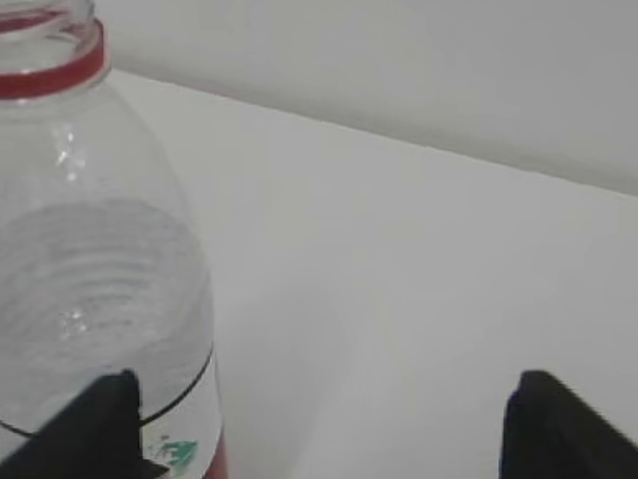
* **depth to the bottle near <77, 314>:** 18 cm
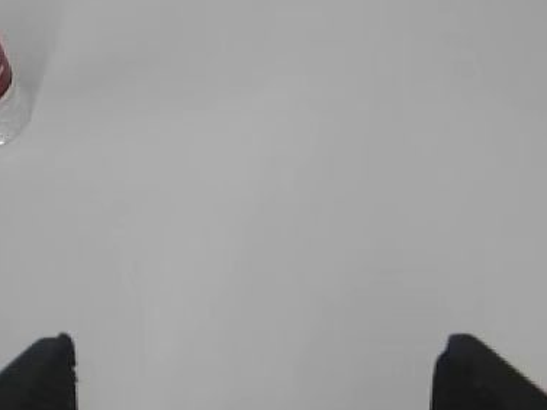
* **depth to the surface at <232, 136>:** 45 cm
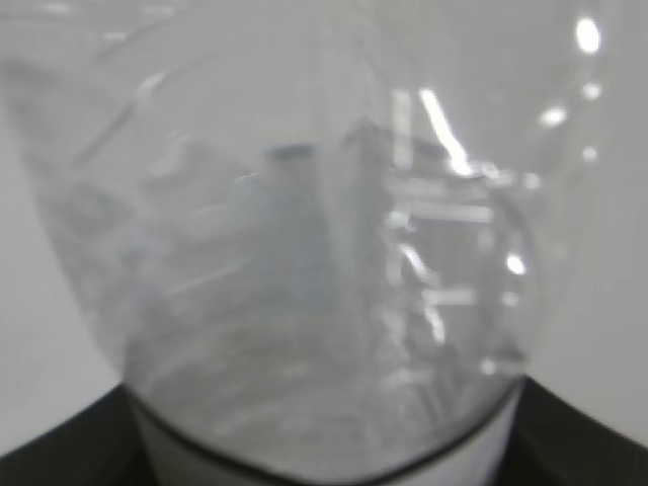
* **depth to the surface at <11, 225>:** 34 cm
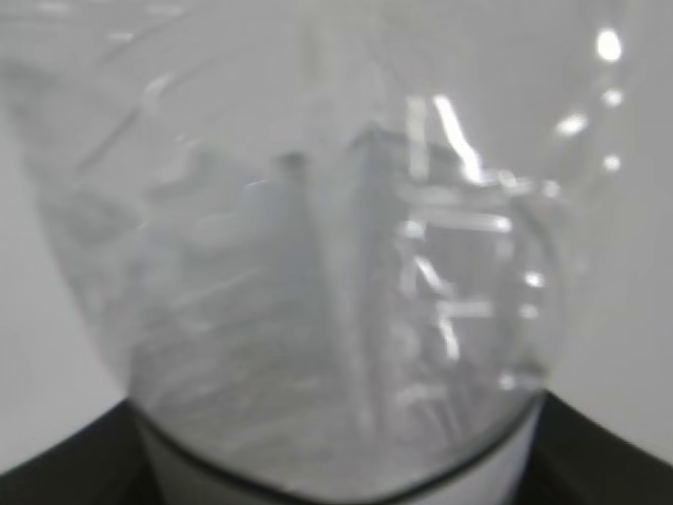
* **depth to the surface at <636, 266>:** 36 cm
